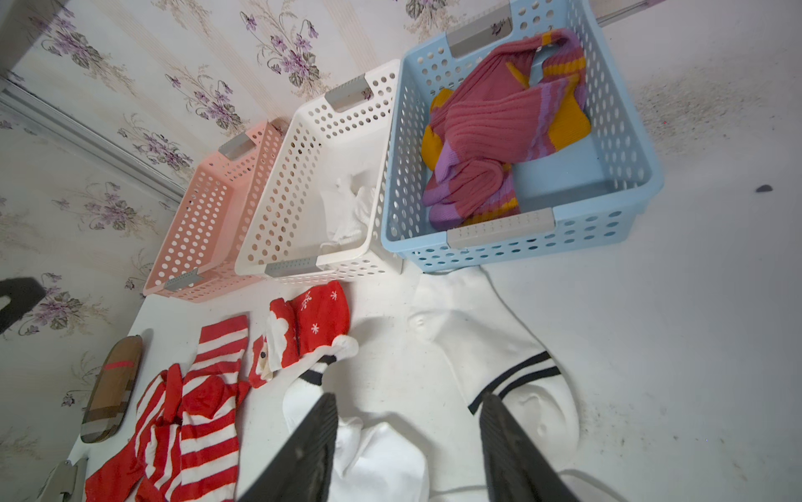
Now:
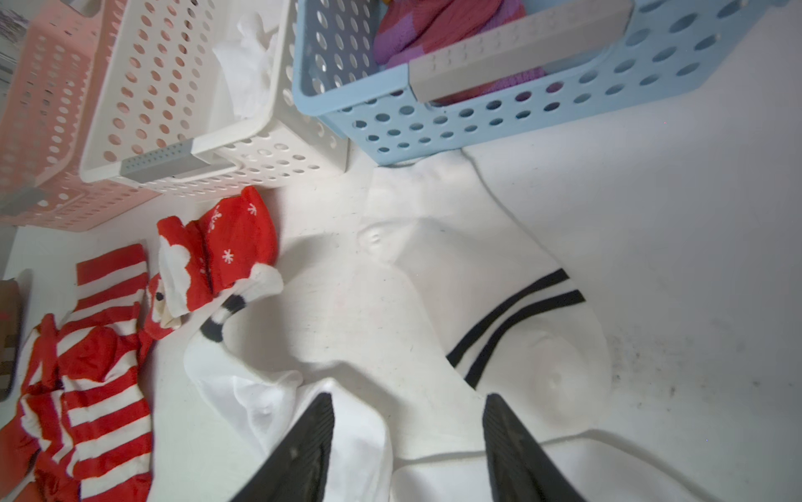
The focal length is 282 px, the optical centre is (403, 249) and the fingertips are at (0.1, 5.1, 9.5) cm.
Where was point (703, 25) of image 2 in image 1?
[603, 219]
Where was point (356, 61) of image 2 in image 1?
[413, 209]
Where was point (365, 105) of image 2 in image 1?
[421, 245]
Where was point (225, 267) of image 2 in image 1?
[312, 336]
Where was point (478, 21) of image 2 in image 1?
[487, 194]
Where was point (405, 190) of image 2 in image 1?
[441, 290]
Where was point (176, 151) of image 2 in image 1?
[305, 263]
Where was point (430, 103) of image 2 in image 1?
[458, 245]
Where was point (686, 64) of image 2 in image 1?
[607, 231]
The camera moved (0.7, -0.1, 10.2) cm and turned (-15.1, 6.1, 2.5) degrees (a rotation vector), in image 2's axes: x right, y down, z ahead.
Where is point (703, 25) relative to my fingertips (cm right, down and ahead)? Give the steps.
Same point in image 1: (603, 219)
Lens distortion: small
Without the rotation = (603, 219) rotated by (15.1, -6.1, -2.5) degrees = (569, 136)
Disparity in x = 569 - 703 = -134 px
Pixels from centre = 569 - 403 = 166 px
Depth = (focal length × move right - pixels from centre × move ahead) / disparity = (282 × 0.7 - 166 × 10.2) / (-134) = (197.4 - 1693.2) / (-134) = -1495.8 / (-134) = 11.2 cm
Right of the camera ≈ 12.0 cm
Down from the camera ≈ -8.4 cm
From the fingertips = (right, down, depth) - fingertips = (12.0, -8.4, 11.2) - (0.1, 5.1, 9.5) = (11.9, -13.5, 1.7) cm
Between the fingers? no
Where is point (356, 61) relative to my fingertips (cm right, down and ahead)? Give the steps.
Same point in image 1: (413, 209)
Lens distortion: small, but non-square pixels can throw off triangulation
Estimated depth ≈ 19.7 cm
Right of the camera ≈ -3.3 cm
Down from the camera ≈ -12.3 cm
From the fingertips = (right, down, depth) - fingertips = (-3.3, -12.3, 19.7) - (0.1, 5.1, 9.5) = (-3.4, -17.4, 10.2) cm
Between the fingers? no
